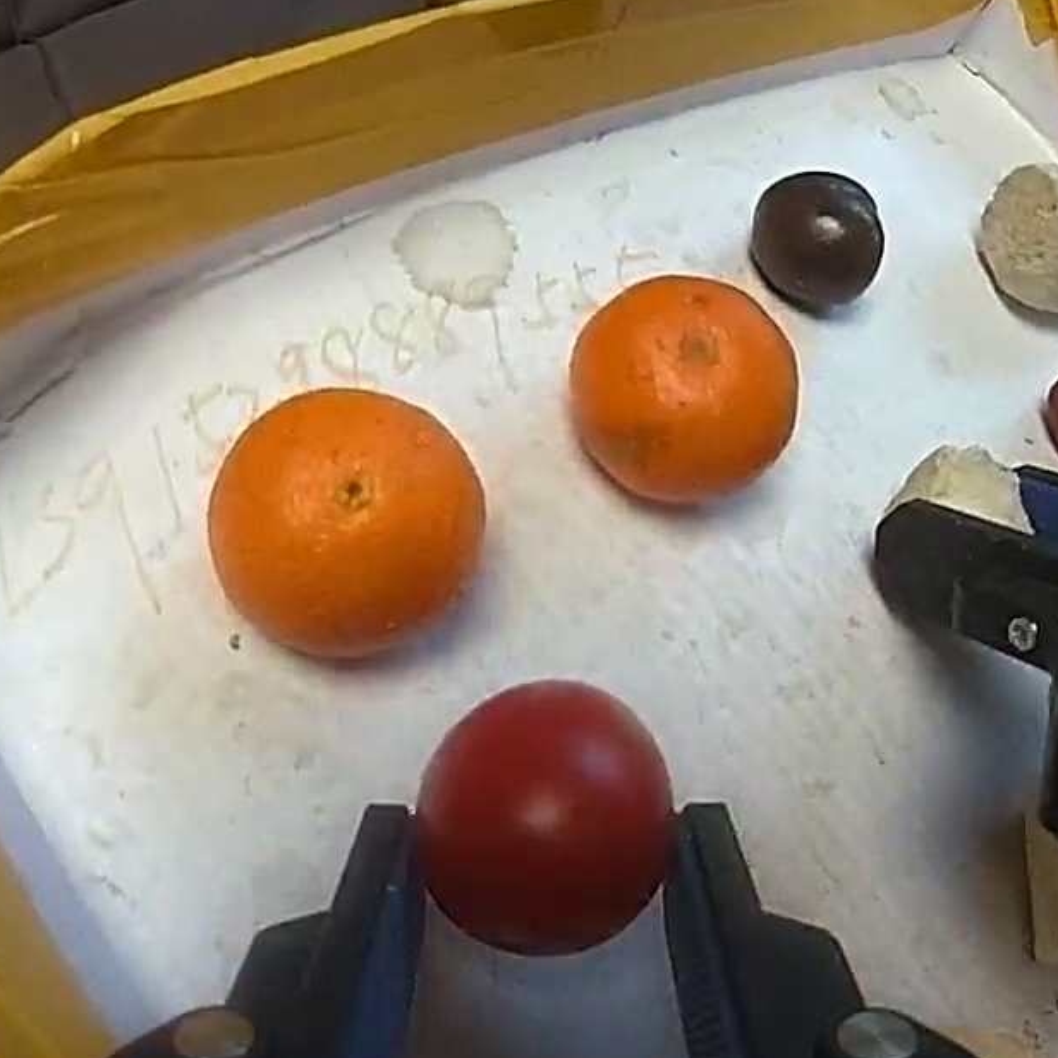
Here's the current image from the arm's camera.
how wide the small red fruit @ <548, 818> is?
2.7 cm
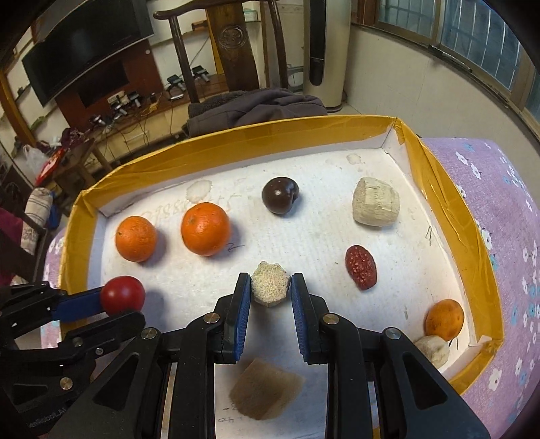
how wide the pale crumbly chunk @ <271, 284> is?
2.1 cm
